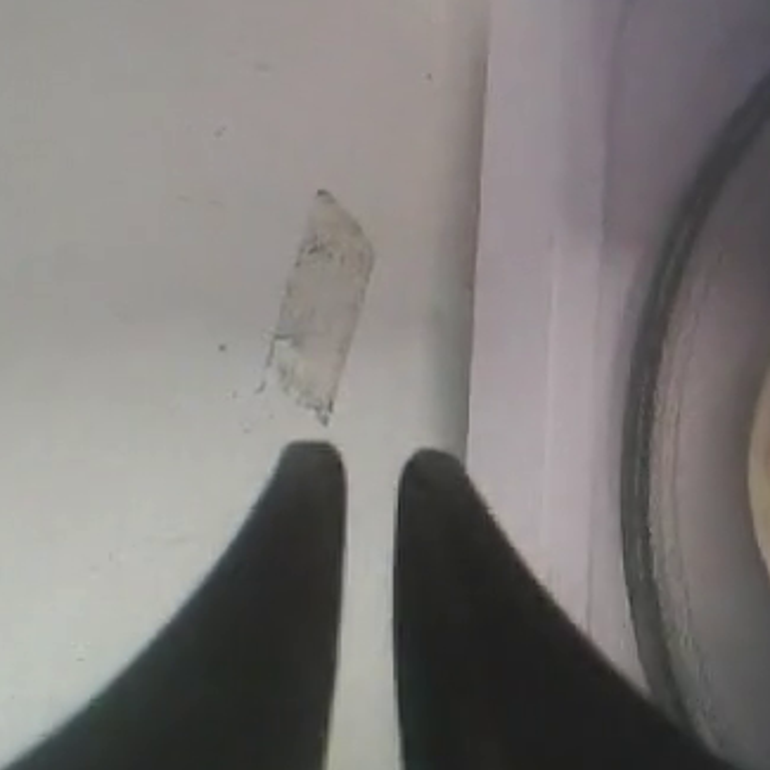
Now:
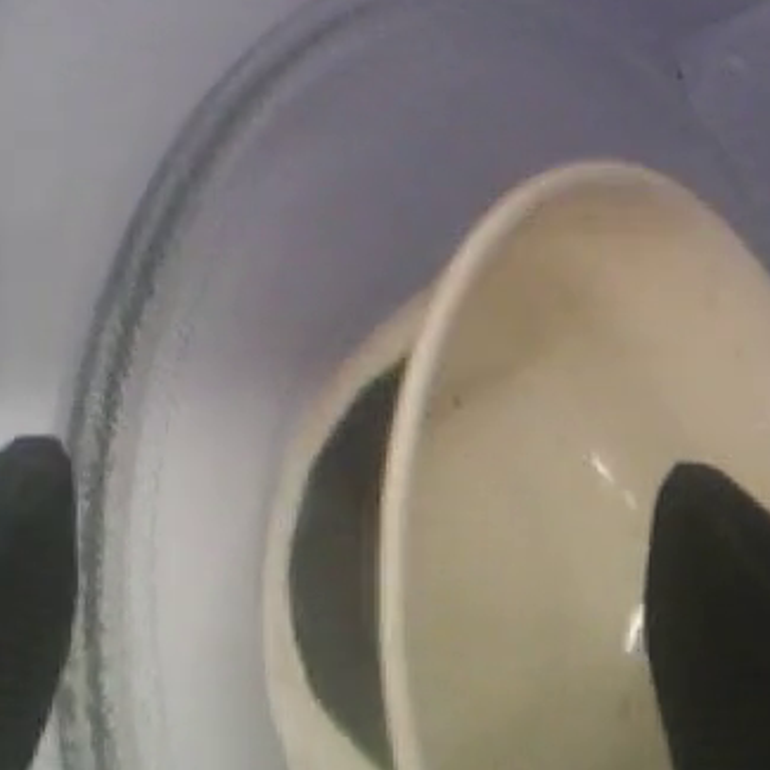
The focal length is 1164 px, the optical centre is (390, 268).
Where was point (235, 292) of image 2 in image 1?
[765, 213]
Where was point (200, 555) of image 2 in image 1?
[713, 390]
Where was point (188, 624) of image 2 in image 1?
[699, 431]
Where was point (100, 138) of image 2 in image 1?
[694, 94]
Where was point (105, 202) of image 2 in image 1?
[689, 140]
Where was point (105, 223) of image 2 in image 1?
[687, 155]
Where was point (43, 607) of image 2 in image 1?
on the gripper
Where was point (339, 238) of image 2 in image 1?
out of view
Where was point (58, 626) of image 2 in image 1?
on the gripper
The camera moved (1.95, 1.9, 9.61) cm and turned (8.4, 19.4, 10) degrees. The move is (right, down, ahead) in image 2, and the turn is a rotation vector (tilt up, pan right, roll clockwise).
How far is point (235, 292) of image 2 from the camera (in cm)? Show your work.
Same point in image 1: (765, 213)
Lens distortion: small
Without the rotation = (765, 213) rotated by (-8.4, -19.4, -10) degrees = (360, 356)
Parallax in x = 360 - 235 = 125 px
Pixels from centre = 360 - 390 = -30 px
Depth = (focal length × move right - pixels from centre × move ahead) / parallax = (1164 × 1.95 - (-30) × 9.61) / 125 = (2269.8 - (-288.3)) / 125 = 2558.1 / 125 = 20.5 cm
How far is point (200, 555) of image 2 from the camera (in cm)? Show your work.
Same point in image 1: (713, 390)
Lens distortion: small
Without the rotation = (713, 390) rotated by (-8.4, -19.4, -10) degrees = (346, 536)
Parallax in x = 346 - 200 = 146 px
Pixels from centre = 346 - 390 = -44 px
Depth = (focal length × move right - pixels from centre × move ahead) / parallax = (1164 × 1.95 - (-44) × 9.61) / 146 = (2269.8 - (-422.84)) / 146 = 2692.64 / 146 = 18.4 cm
